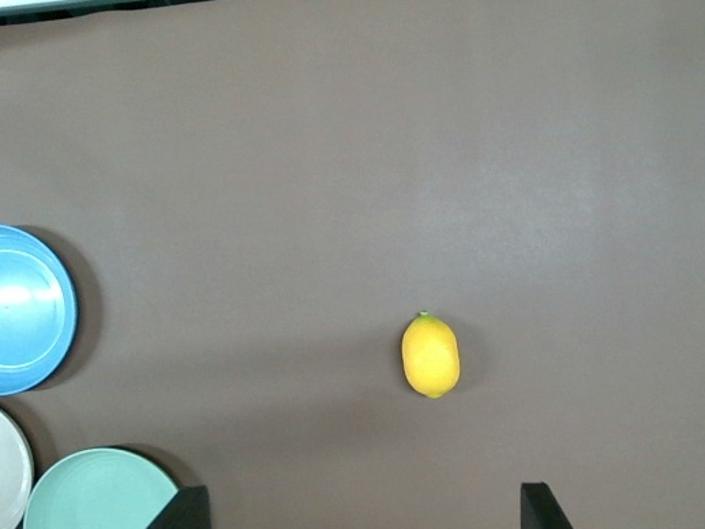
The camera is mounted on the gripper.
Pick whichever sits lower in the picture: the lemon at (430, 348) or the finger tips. the finger tips
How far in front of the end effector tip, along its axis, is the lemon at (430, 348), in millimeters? approximately 380 millimeters
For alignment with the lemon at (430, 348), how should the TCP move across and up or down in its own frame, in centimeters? right: 4.4 centimeters, down: 3.5 centimeters
